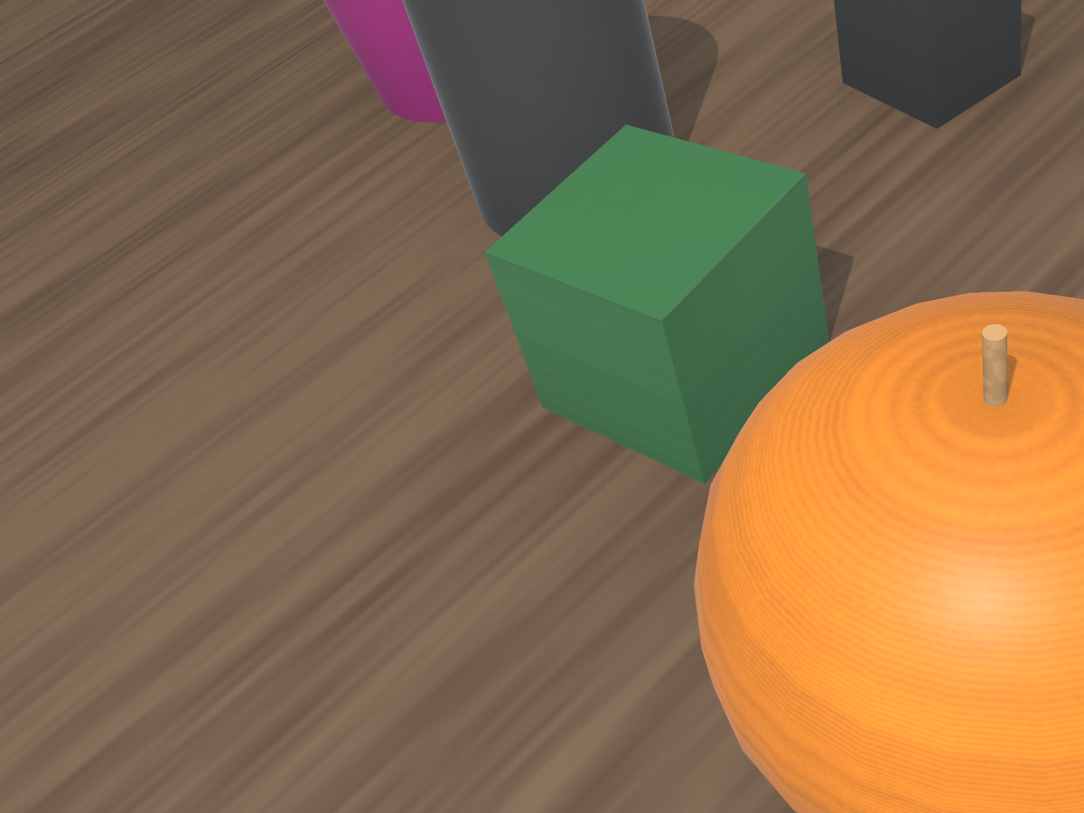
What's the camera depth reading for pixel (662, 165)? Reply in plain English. That's 23.9 cm.
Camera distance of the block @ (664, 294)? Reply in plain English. Somewhere near 21.4 cm.
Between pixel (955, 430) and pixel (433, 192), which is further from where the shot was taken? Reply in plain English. The farther one is pixel (433, 192).
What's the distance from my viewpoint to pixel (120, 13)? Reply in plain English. It's about 46.1 cm away.
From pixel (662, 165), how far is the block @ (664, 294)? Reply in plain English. Approximately 3.7 cm.
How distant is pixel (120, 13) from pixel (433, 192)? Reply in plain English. Somewhere around 20.2 cm.
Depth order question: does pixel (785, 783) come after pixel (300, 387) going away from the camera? no
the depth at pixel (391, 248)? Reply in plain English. Roughly 31.7 cm from the viewpoint.
